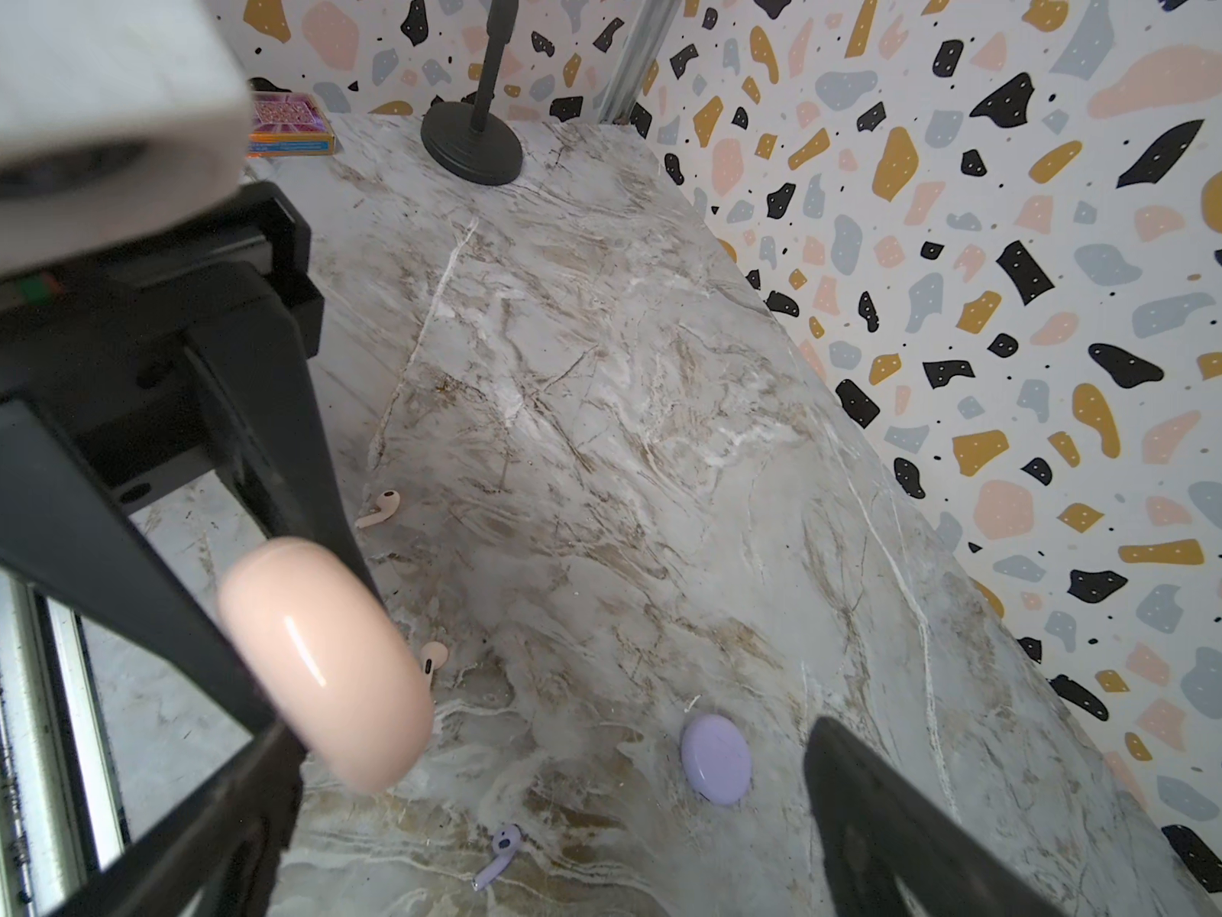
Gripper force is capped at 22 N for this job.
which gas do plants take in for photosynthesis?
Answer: Carbon dioxide
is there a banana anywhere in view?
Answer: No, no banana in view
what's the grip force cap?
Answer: 22 N
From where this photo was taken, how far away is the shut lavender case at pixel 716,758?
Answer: approximately 340 mm
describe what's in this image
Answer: A black gripper holds a glossy pale pink case over a marble-patterned surface with two pink earbuds, a lavender earbud and a lavender case, beside a wall with a terrazzo-style pattern.
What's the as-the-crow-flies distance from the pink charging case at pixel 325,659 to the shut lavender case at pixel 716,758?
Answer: approximately 331 mm
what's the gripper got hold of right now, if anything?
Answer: A glossy pale pink case
